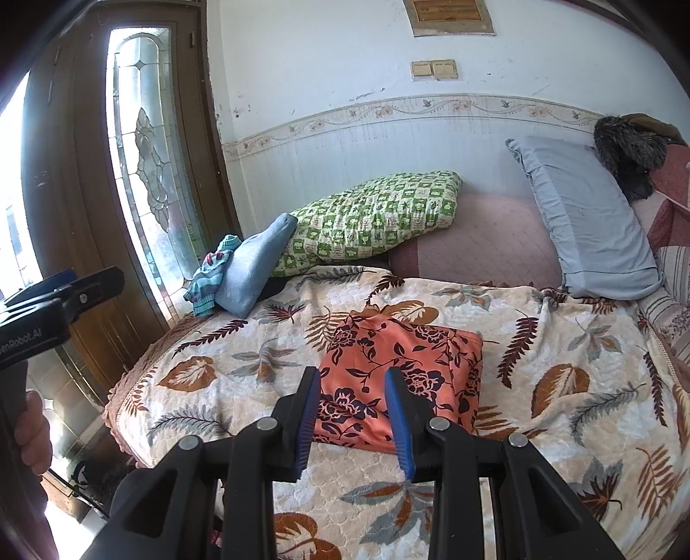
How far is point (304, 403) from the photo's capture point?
0.094m

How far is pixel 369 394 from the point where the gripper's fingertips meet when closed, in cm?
26.0

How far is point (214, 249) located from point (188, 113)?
29.06 inches

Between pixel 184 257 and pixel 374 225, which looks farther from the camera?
pixel 184 257

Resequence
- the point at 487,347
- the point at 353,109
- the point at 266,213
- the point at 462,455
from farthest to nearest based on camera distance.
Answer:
the point at 266,213, the point at 353,109, the point at 487,347, the point at 462,455

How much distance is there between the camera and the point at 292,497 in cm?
27.4

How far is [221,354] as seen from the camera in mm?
555

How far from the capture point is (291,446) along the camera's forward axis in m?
0.074

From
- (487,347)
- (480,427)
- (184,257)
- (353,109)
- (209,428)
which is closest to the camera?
(480,427)

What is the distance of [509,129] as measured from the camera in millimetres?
683

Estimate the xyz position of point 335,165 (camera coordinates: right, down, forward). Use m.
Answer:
(-0.064, -0.600, 1.038)

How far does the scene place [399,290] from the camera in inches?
27.92

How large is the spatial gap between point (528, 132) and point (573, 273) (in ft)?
1.946

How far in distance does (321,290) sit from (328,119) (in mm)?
770

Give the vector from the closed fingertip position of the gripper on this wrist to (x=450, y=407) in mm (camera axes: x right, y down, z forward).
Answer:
(131, 102, 184)

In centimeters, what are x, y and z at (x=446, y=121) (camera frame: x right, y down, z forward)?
(36.0, -68.2, 77.1)

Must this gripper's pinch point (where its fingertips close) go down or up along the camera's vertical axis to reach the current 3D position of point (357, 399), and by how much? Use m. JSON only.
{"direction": "down", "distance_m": 0.100}

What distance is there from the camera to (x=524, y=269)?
64.3cm

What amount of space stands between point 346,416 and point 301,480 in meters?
0.113

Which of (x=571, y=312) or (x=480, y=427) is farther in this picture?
(x=571, y=312)

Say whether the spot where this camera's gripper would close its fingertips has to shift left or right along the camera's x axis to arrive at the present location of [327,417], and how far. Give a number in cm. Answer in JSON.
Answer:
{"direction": "left", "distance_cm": 3.2}

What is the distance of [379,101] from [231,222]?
0.946 meters

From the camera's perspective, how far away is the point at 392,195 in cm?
71.7

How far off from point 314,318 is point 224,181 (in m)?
1.011

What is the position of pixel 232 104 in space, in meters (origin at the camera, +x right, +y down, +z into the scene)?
(-0.630, -1.063, 1.014)

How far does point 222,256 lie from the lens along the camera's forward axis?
2.504 feet

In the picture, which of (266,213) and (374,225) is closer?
(374,225)
